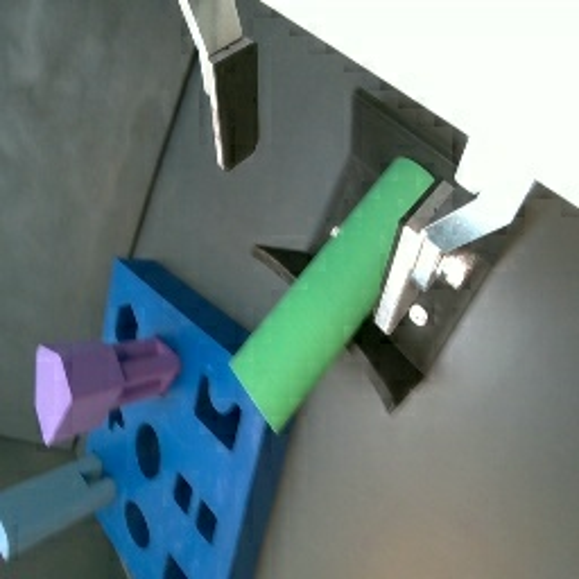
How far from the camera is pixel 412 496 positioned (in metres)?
0.260

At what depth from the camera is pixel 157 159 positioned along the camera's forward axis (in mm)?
408

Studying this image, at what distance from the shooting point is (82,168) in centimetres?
39.9

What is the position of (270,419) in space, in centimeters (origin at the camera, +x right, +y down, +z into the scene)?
(-0.7, 5.2, 19.4)

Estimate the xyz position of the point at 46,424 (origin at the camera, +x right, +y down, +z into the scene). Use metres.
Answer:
(-0.176, 0.074, 0.260)

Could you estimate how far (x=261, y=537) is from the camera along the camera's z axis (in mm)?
331

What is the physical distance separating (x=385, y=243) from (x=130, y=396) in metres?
0.229

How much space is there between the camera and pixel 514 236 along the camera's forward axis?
222 millimetres

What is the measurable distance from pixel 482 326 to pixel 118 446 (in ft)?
1.202

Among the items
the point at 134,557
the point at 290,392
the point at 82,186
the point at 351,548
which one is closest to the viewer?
the point at 290,392

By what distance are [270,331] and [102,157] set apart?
30.5 cm

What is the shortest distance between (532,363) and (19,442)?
637mm

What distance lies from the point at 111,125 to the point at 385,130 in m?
0.303

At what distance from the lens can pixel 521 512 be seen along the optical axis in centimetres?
22.2

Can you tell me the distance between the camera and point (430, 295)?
244 mm

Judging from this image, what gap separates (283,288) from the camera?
321 mm

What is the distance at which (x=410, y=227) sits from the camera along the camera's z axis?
10.5cm

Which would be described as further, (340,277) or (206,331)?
(206,331)

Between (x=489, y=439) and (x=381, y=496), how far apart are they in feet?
0.283

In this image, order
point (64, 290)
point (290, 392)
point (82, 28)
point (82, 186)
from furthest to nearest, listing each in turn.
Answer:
1. point (64, 290)
2. point (82, 186)
3. point (82, 28)
4. point (290, 392)

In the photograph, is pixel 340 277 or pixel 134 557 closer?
pixel 340 277

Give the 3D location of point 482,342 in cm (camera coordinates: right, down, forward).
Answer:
(13.2, 2.5, 23.3)

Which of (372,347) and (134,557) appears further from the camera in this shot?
(134,557)
